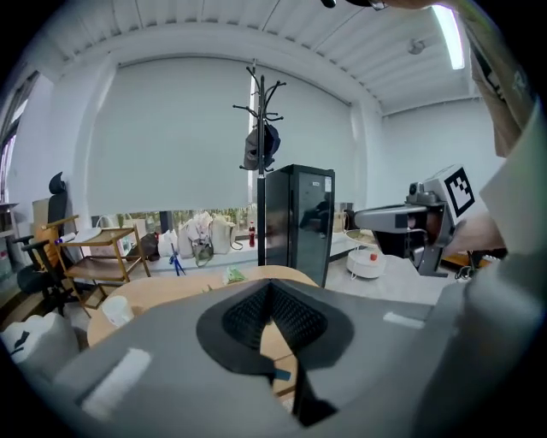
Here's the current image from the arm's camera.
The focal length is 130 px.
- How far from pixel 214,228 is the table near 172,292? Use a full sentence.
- Taking depth into account, the table near 172,292 and pixel 214,228 are 0.610 m apart.
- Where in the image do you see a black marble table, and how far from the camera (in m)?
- I can't see the black marble table here.
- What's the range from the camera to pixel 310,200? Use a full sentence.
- Looking through the camera, pixel 310,200 is about 0.813 m away.
